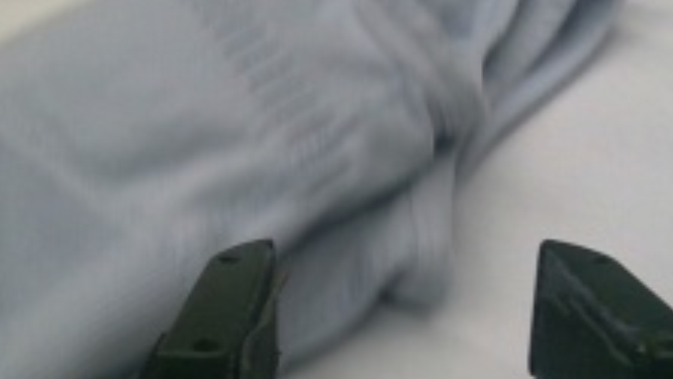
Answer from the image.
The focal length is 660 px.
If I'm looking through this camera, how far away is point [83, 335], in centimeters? Approximately 13.5 cm
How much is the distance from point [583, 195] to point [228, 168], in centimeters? Approximately 11.0 cm
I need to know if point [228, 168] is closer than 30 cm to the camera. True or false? True
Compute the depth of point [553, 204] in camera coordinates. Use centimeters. Approximately 20.2 cm
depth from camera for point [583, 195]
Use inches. Approximately 8.0 in
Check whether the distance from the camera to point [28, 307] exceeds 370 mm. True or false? False
